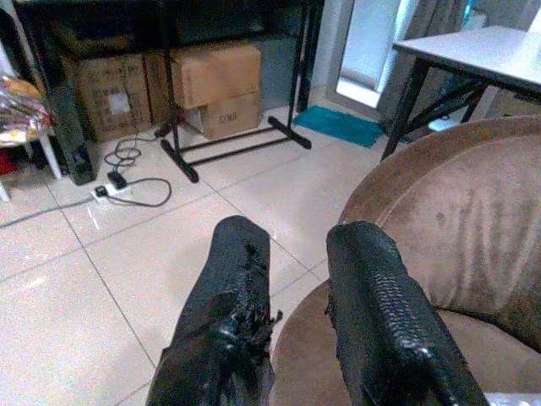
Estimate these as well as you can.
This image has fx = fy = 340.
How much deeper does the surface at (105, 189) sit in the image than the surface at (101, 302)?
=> 12.2 inches
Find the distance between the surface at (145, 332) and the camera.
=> 37.1 inches
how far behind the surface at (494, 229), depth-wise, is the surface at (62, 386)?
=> 12.2 inches
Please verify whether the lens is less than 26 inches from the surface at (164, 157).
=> no
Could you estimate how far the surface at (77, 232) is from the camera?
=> 47.3 inches
